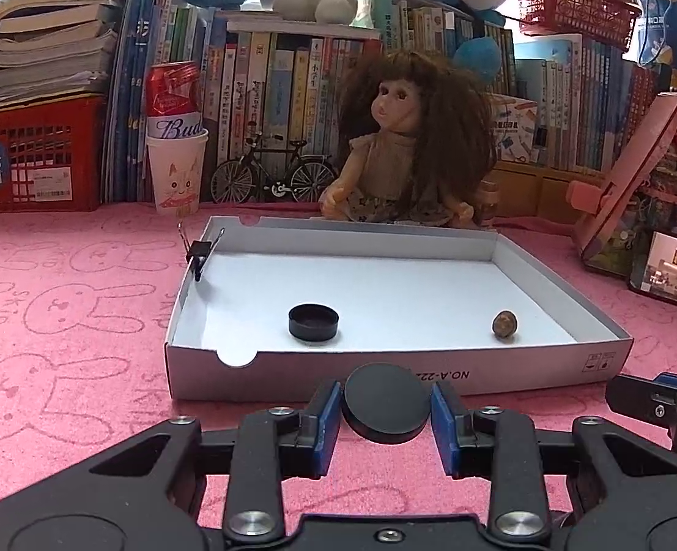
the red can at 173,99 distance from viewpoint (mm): 458
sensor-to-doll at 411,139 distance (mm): 508
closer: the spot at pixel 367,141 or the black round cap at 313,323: black round cap at 313,323
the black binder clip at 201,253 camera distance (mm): 331
